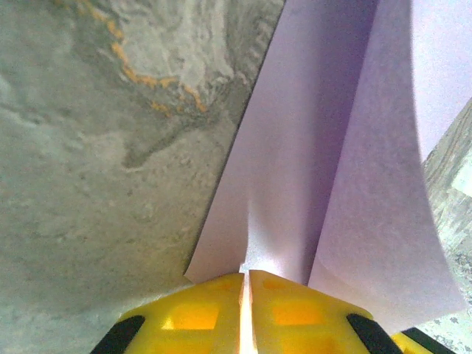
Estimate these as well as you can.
1. Which way and how far, horizontally and vertically, to line the fingers up with the paper near (273, 173)?
Right: 0.7 cm, up: 4.1 cm
